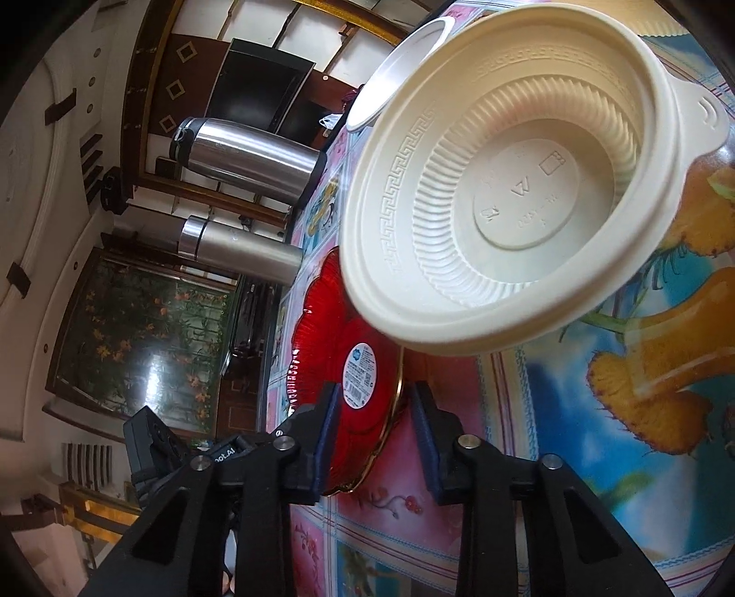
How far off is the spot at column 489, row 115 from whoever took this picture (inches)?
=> About 4.2 inches
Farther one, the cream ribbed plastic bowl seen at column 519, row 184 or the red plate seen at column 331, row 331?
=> The red plate
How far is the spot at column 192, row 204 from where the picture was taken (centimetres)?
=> About 245.1 centimetres
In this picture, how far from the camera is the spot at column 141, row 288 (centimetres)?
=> About 248.7 centimetres
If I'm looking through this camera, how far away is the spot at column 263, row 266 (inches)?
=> About 15.0 inches
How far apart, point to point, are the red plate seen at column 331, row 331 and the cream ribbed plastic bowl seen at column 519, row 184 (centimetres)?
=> About 16.5 centimetres
